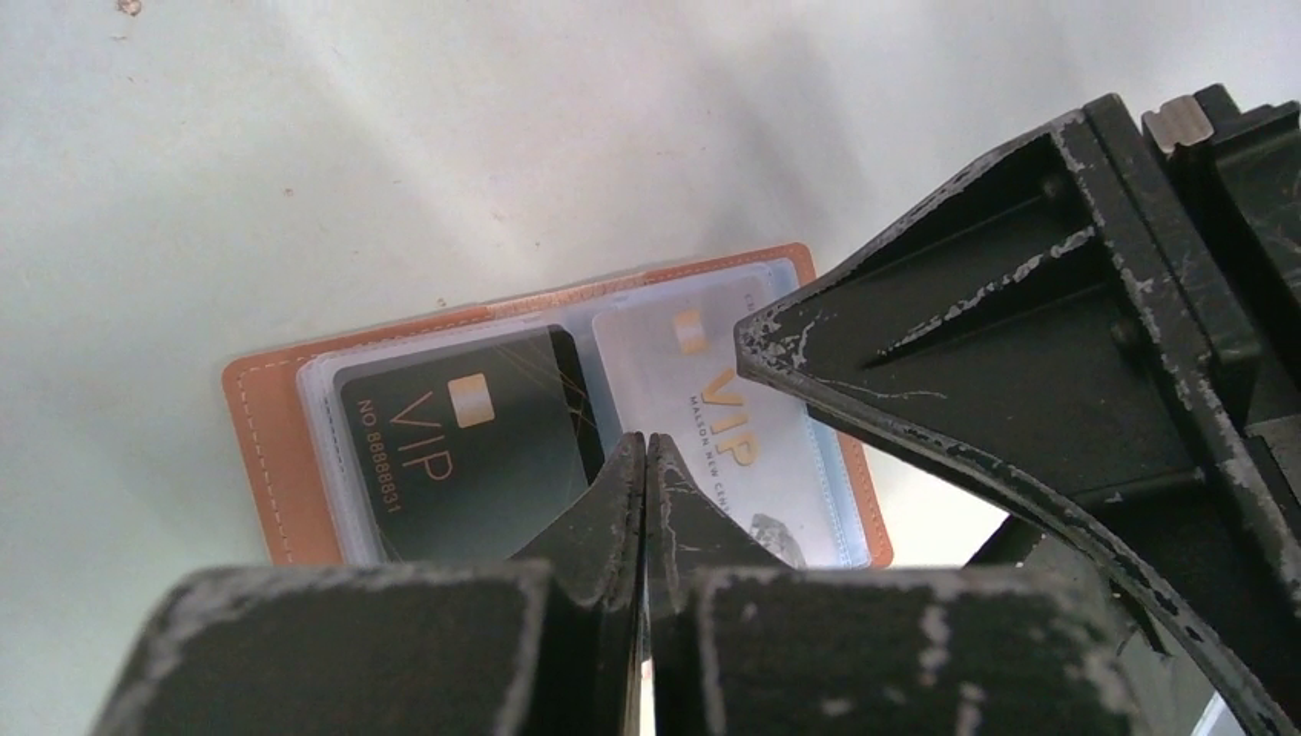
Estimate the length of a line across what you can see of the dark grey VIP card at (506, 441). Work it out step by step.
Actual span: about 5.3 cm
Opposite edges: (365, 478), (593, 419)
Span in pixels = sqrt((593 - 365)^2 + (478 - 419)^2) = 236 px
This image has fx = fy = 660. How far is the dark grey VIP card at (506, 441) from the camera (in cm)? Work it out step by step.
Depth = focal length * actual span / span in pixels = 660 * 5.3 / 236 = 14.8 cm
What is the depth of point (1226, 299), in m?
0.09
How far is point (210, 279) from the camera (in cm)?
14.0
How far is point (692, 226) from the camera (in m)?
0.19
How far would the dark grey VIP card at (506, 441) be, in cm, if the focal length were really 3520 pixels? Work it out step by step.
Depth = focal length * actual span / span in pixels = 3520 * 5.3 / 236 = 79.1 cm
